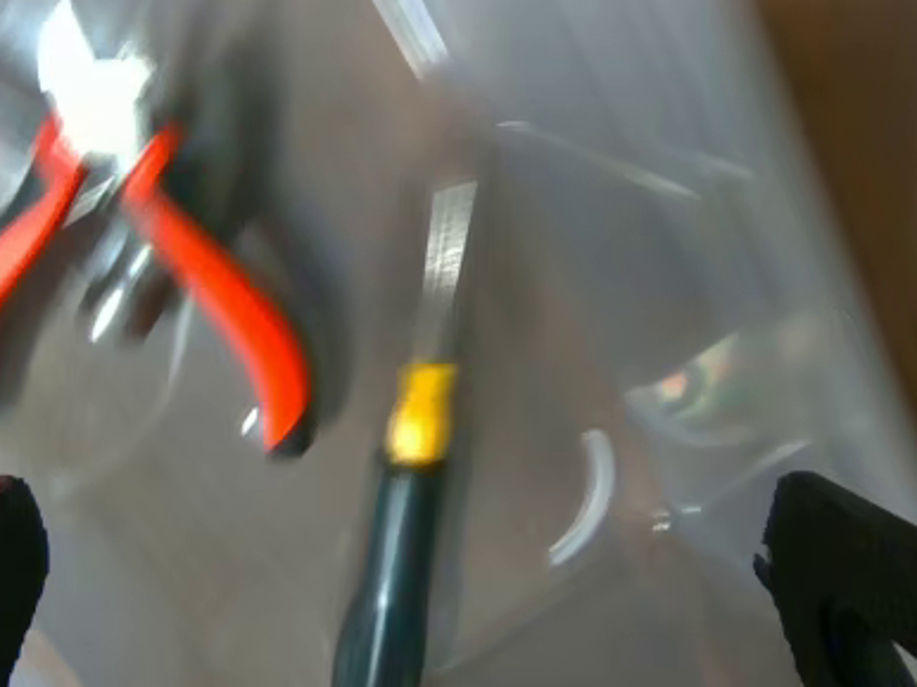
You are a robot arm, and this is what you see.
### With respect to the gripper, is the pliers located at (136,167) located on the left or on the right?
left

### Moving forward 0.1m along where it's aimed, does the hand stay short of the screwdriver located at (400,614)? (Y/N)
N

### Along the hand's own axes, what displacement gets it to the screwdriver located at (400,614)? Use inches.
right 0.1in, then down 4.0in, then forward 3.0in

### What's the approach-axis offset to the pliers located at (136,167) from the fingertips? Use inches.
3.5in

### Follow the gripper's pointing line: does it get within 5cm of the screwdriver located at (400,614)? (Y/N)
N

